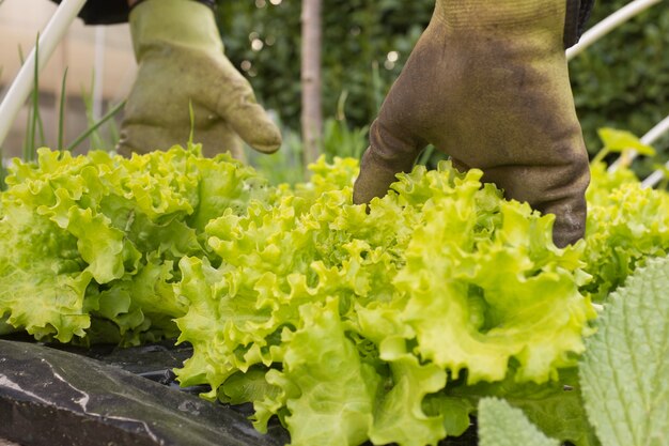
In this photo, of the point at (x=25, y=247) and the green shoot near (x=62, y=111), the one closer to the camera is the point at (x=25, y=247).
In this photo, of the point at (x=236, y=95) and the point at (x=295, y=345), the one closer to the camera is the point at (x=295, y=345).
The camera is separated from the point at (x=392, y=316) by 31.5 inches.
